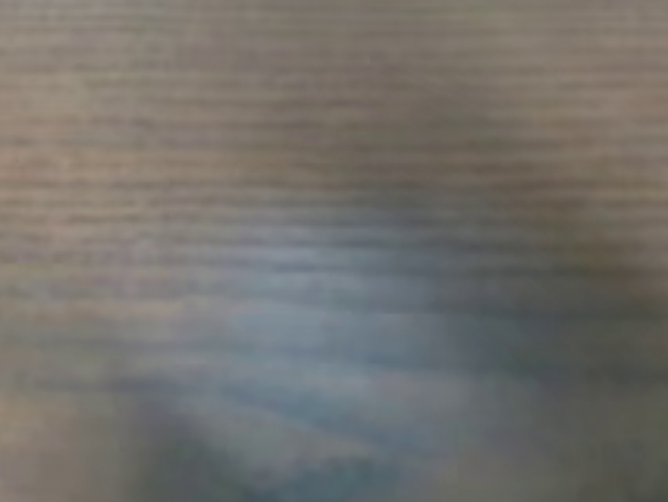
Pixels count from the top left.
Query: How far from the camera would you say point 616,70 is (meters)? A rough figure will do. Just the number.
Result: 0.24
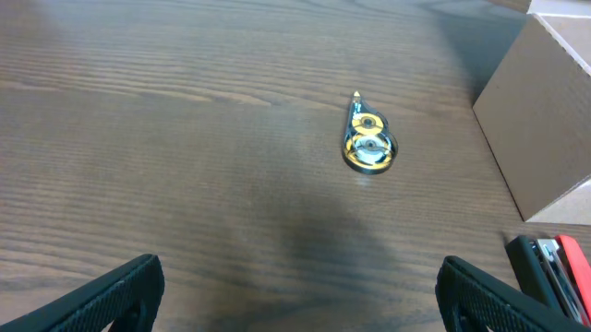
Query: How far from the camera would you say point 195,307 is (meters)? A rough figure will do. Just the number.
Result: 0.19
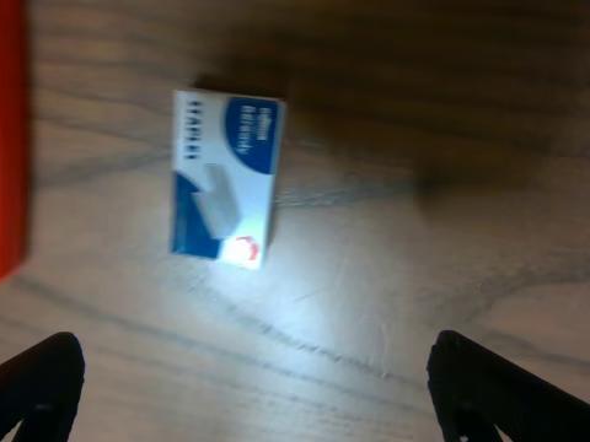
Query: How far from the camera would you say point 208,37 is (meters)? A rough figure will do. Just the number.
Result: 0.12
